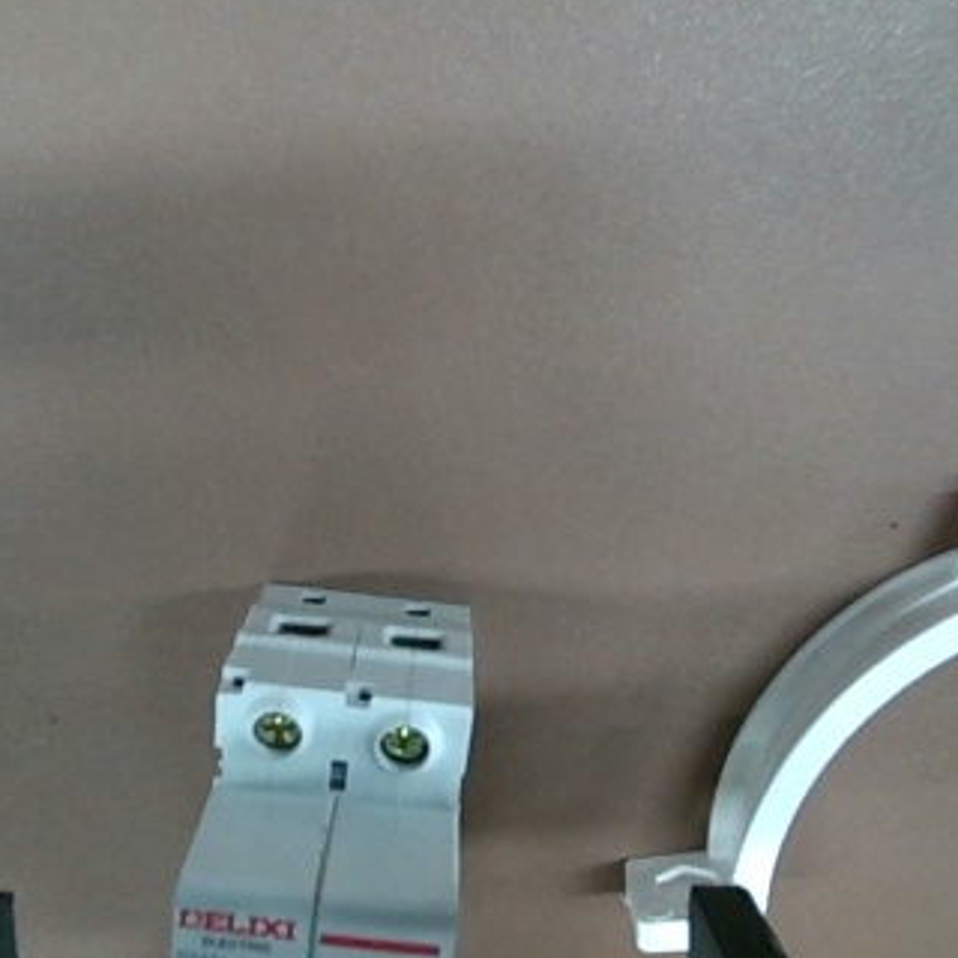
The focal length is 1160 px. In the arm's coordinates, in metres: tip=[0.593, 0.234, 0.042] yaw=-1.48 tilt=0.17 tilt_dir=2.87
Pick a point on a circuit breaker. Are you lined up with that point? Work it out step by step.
Circuit breaker: at (330, 935)
Going straight down, the gripper lands at: (352, 911)
Error right in the picture ≈ -0.001 m
Error up in the picture ≈ 0.007 m (measured in the arm's xy plane; from this camera angle, the point appears below the landing spot)
Picture right, in the arm's axes = (cos(yaw), sin(yaw)) = (cos(-1.48), sin(-1.48)) = (0.091, -0.996)
Picture up, in the arm's axes = (-sin(yaw), cos(yaw)) = (0.996, 0.091)
Move = error right × picture right + error up × picture up = -0.001 × (0.091, -0.996) + 0.007 × (0.996, 0.091) = (0.007, 0.002) m
Goal = tip + move = (0.593, 0.234) + (0.007, 0.002) = (0.600, 0.236) m
Distance to move = √(0.007² + 0.002²) = 0.007 m
Lined up (within 0.02 m)? 0.007 < 0.02, so yes
